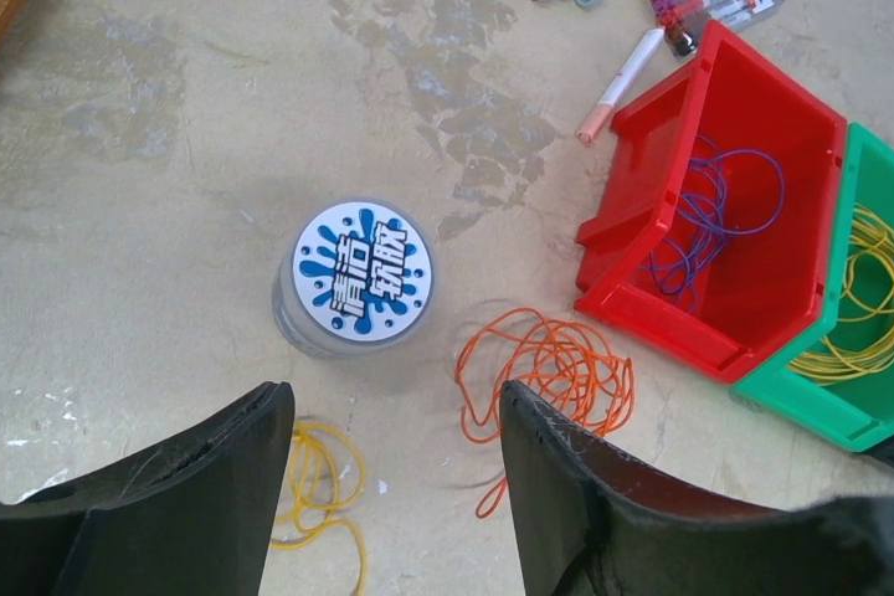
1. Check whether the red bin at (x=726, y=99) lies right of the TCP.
yes
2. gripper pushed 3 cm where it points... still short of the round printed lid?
yes
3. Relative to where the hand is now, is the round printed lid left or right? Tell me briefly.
Left, as far as I can tell.
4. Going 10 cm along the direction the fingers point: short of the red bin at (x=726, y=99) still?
yes
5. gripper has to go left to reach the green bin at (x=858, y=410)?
no
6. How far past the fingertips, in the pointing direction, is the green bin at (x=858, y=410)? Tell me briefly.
Approx. 9.9 cm.
